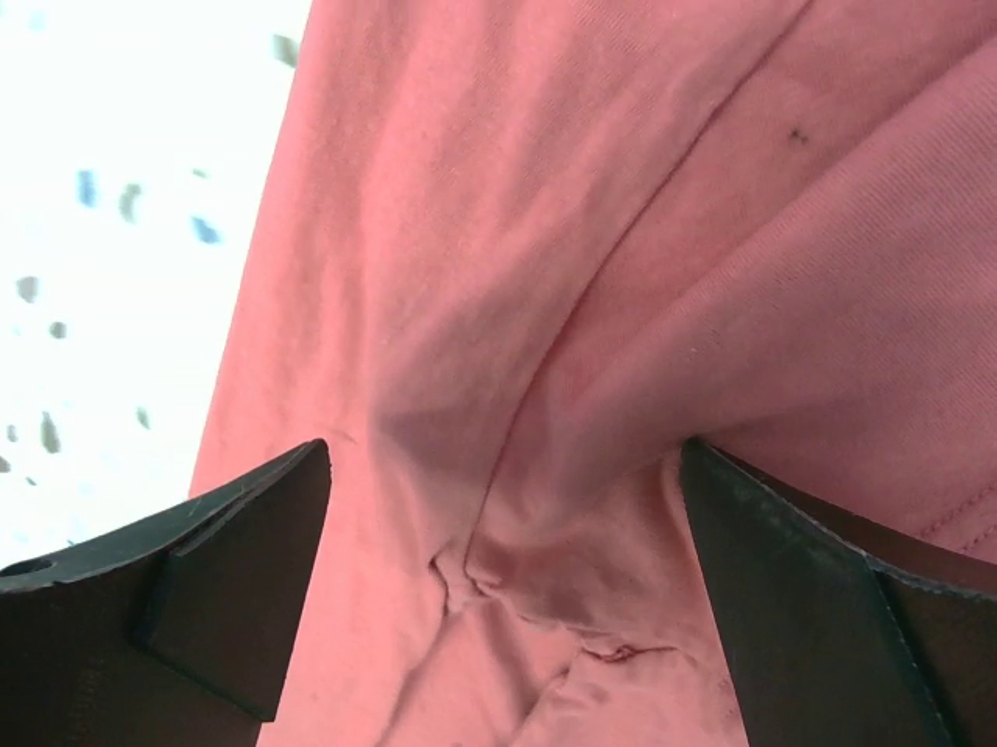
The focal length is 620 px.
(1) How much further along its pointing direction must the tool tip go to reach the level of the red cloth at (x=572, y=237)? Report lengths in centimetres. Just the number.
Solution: 3.0
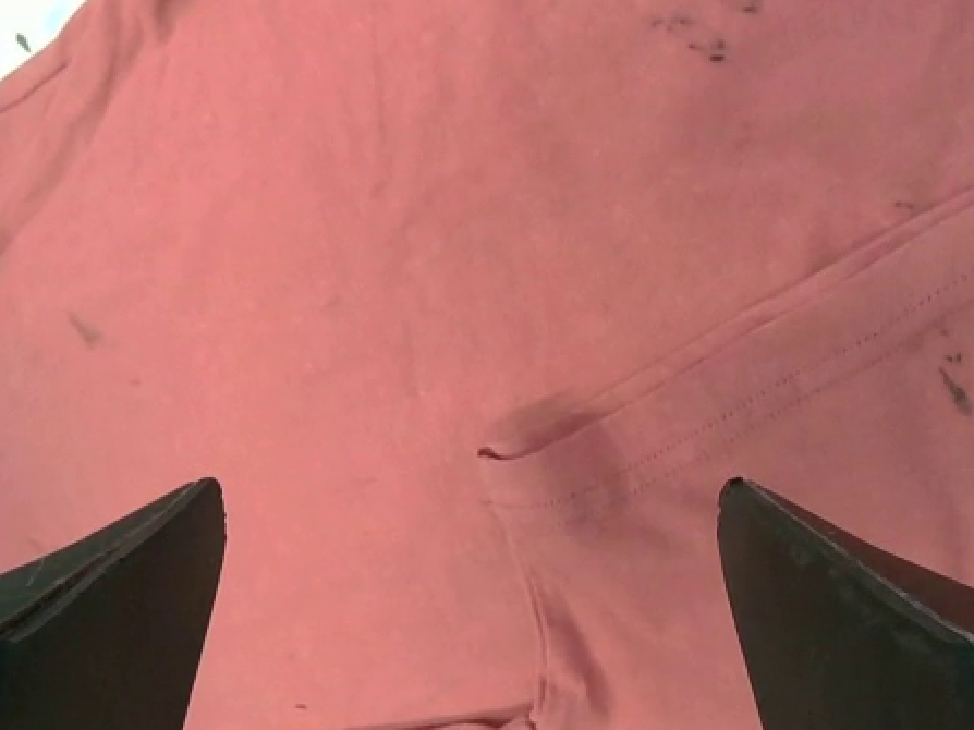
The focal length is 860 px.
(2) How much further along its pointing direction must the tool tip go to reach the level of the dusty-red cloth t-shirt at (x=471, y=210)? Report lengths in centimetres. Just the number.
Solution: 11.9
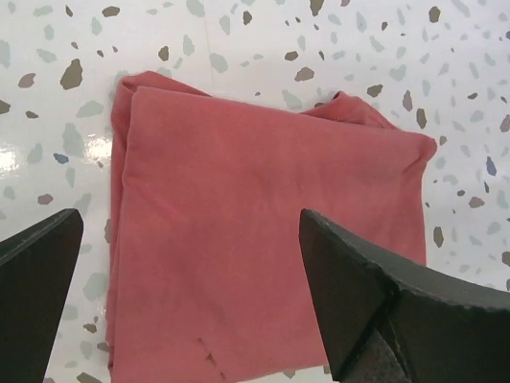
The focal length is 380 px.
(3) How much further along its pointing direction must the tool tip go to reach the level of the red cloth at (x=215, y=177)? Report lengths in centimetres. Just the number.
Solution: 9.8
